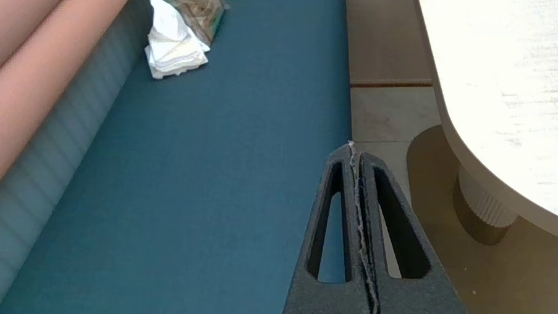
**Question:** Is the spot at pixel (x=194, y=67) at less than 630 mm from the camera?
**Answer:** No

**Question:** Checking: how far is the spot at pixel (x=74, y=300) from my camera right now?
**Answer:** 605 mm

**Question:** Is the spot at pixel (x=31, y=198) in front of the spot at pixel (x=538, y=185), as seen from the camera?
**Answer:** No

